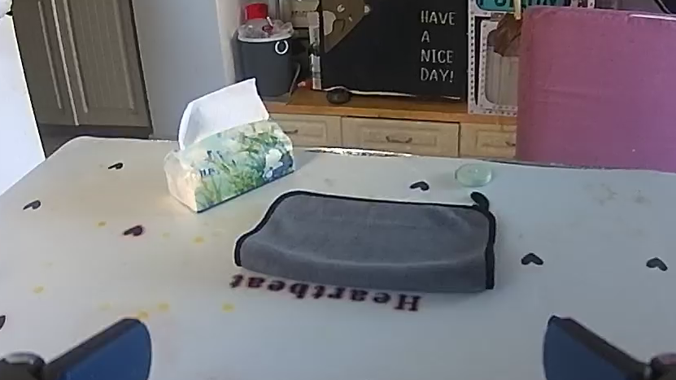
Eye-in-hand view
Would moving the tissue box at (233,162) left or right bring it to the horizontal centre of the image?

right

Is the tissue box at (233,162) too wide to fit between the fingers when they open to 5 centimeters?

yes

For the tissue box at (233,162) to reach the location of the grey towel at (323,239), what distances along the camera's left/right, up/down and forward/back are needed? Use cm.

13.0 centimeters right; 9.6 centimeters down; 9.4 centimeters back

